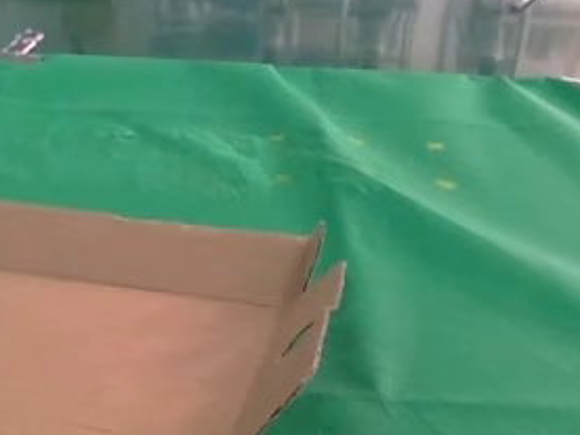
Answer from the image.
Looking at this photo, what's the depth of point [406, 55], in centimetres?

Roughly 293.5 cm from the viewpoint.

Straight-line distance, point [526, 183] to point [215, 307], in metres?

Best guess: 0.251 m.

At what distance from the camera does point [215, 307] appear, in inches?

The depth is 15.8 in.

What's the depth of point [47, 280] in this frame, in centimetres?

That's 41.9 cm.

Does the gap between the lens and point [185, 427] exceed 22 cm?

yes

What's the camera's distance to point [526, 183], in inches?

Its depth is about 21.7 in.

